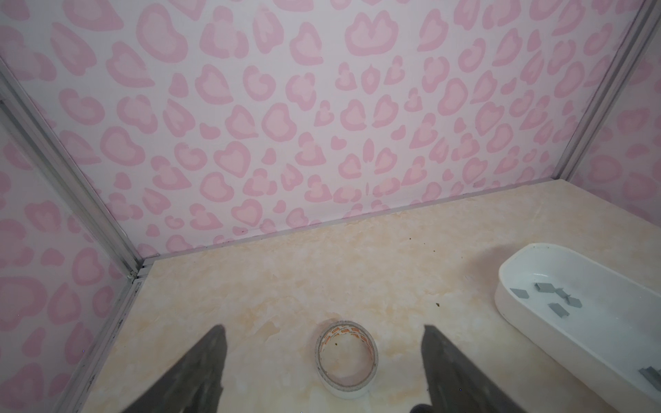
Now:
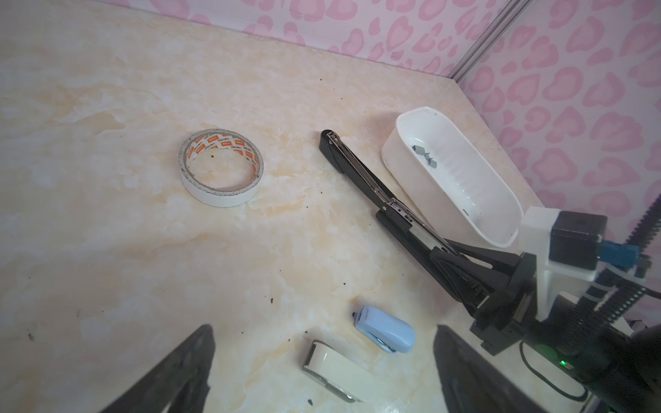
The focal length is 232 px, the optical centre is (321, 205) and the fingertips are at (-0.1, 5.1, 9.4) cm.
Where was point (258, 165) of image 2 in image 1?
[373, 351]
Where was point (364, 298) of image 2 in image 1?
out of view
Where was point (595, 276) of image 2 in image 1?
out of view
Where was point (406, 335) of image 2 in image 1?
out of view
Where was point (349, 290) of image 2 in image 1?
out of view
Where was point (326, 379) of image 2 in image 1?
out of view
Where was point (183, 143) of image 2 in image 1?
[316, 340]
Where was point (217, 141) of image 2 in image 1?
[338, 330]
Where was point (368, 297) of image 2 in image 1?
out of view
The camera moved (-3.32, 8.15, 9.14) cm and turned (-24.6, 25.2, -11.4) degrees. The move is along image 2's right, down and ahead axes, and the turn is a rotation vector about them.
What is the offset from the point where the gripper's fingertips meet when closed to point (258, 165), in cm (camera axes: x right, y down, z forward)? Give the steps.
Same point in image 1: (373, 351)
Lens distortion: small, but non-square pixels can throw off triangulation
Depth: about 28.4 cm
Right of the camera: about -7.7 cm
Down from the camera: about -4.6 cm
Offset = (right, down, depth) - fingertips = (-7.7, -4.6, 28.4) - (-0.1, 5.1, 9.4) = (-7.6, -9.7, 19.0) cm
Between the fingers? no
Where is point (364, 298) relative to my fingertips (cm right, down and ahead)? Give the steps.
Same point in image 1: out of view, so can't triangulate
Depth: about 28.3 cm
Right of the camera: about 5.2 cm
Down from the camera: about 10.6 cm
Offset = (right, down, depth) - fingertips = (5.2, 10.6, 28.3) - (-0.1, 5.1, 9.4) = (5.3, 5.5, 18.9) cm
Between the fingers? no
